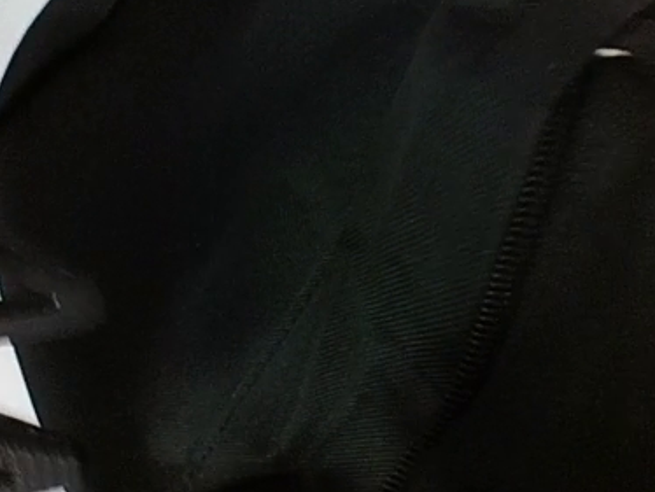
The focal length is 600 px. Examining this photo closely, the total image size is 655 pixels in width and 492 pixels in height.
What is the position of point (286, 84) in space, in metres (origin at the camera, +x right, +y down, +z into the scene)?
(-0.013, -0.049, 0.179)

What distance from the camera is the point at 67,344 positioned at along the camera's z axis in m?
0.210

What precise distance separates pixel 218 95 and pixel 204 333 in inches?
3.10

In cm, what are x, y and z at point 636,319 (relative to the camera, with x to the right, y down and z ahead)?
(6.0, 1.5, 10.6)

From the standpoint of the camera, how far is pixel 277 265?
170 mm

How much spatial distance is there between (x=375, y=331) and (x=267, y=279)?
0.043 metres

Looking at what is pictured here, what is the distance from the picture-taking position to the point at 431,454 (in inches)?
4.85

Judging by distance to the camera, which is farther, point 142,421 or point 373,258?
point 142,421

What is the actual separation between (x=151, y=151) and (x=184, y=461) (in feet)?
0.354

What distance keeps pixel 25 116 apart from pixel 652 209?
261 mm

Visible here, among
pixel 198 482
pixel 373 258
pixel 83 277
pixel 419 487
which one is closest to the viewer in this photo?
pixel 419 487

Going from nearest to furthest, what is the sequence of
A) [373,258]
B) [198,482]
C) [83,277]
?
[373,258] → [198,482] → [83,277]

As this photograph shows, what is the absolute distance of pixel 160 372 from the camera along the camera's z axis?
18.8 cm

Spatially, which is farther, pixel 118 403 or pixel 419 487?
pixel 118 403

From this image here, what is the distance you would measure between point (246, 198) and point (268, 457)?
76 millimetres

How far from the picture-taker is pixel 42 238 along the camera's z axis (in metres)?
0.231

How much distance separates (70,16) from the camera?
0.250 metres

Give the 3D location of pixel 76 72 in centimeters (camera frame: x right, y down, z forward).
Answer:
(-11.2, -7.5, 24.4)

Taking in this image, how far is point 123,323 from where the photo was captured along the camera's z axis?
0.654 ft

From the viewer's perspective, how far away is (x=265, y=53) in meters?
0.187

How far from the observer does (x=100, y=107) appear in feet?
0.761

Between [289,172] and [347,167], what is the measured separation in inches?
0.83

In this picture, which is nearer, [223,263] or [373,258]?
[373,258]
